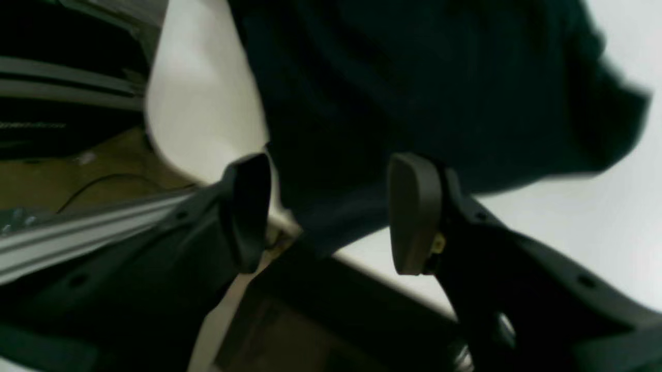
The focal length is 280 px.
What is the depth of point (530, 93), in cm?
16.2
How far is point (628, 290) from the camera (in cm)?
15.8
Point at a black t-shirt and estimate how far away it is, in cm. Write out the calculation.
Position in the image: (467, 81)
Endpoints: (269, 129), (602, 40)
Apparent size = √((602 − 269)² + (129 − 40)²) = 345 px
Physical size ≈ 20.5 cm
Depth = focal length × physical size ÷ apparent size = 280 × 20.5 ÷ 345 = 16.6 cm
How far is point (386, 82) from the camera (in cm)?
18.3
